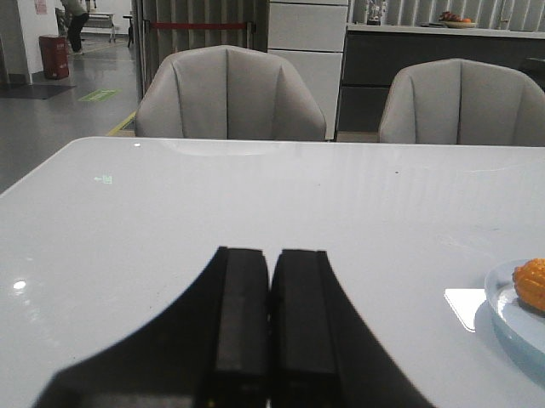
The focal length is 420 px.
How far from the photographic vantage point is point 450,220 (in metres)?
0.59

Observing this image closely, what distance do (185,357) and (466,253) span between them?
50.5 cm

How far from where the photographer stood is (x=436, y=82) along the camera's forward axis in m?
1.09

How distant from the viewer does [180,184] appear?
0.68 metres

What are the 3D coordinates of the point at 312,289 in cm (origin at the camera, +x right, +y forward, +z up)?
(0.9, 9.5, -2.4)

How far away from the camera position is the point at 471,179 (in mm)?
757

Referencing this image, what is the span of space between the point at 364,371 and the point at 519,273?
0.41 metres

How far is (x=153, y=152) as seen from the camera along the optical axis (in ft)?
2.68

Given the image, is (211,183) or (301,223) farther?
(211,183)

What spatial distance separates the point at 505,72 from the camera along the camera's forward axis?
3.528 ft

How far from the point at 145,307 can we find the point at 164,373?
34.8 centimetres

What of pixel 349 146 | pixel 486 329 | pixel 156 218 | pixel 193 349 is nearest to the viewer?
pixel 193 349

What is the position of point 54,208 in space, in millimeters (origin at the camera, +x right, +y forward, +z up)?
(-297, 572, -32)

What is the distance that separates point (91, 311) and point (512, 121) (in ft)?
3.48

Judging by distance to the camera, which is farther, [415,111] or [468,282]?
[415,111]

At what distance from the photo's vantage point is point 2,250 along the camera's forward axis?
1.536ft

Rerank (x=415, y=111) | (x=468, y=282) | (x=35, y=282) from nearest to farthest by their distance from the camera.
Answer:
(x=35, y=282), (x=468, y=282), (x=415, y=111)

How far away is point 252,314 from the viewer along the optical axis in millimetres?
86

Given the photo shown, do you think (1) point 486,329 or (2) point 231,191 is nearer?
(1) point 486,329

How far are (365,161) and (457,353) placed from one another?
0.51 meters

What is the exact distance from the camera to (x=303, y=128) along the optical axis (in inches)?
42.90

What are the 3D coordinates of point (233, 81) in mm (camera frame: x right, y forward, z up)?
(-109, 1157, 288)

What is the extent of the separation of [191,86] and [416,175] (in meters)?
0.64
